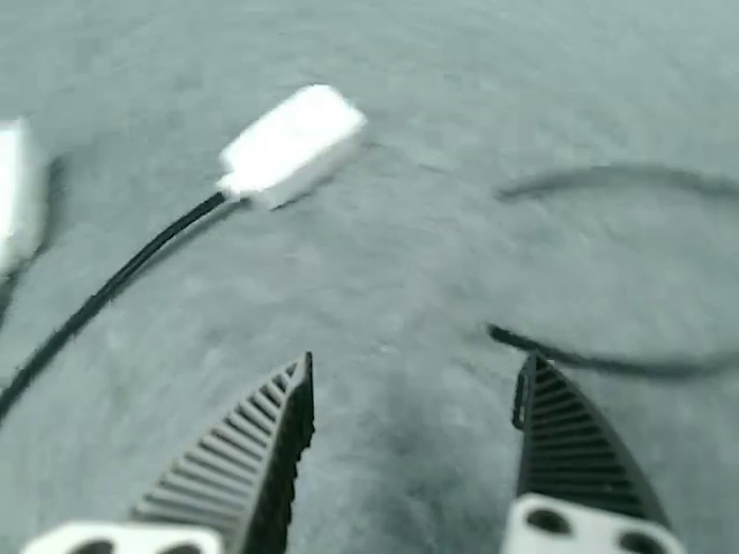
Q: How far are the surface at (x=236, y=346) and the white socket at (x=296, y=143) from each other? Report lengths in cm.
A: I get 8.3 centimetres.
Q: Determine the distance from the surface at (x=189, y=226) to the surface at (x=596, y=254). Report lengths in cm.
A: I get 16.1 centimetres.
Q: From the viewpoint of this shot, is the surface at (x=400, y=312) under 50 centimetres away? Yes or no?
A: Yes.
Q: what's the real distance the surface at (x=99, y=354) to the surface at (x=672, y=199)
Report lengths in cm.
A: My estimate is 23.3 centimetres.
Q: I'd like the distance from the camera to the white socket at (x=296, y=143). Report lengths in cm.
A: I'd estimate 20.7 centimetres.
Q: Is it the surface at (x=672, y=199) or the surface at (x=99, y=354) that's closer to the camera?
A: Should be the surface at (x=99, y=354).
